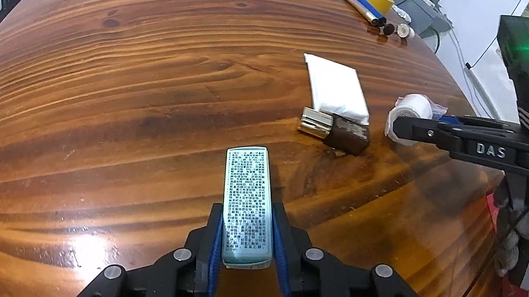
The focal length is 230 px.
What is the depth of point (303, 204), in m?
0.151
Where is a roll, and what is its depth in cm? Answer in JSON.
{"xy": [409, 114], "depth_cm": 16.1}
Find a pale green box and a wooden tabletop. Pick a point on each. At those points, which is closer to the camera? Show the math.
Pale green box: pixel (248, 201), depth ≈ 11.3 cm
Wooden tabletop: pixel (117, 58), depth ≈ 18.6 cm
Depths: 11.3 < 18.6
Closer: pale green box
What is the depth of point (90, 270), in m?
0.103
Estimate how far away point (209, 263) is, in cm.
7.5
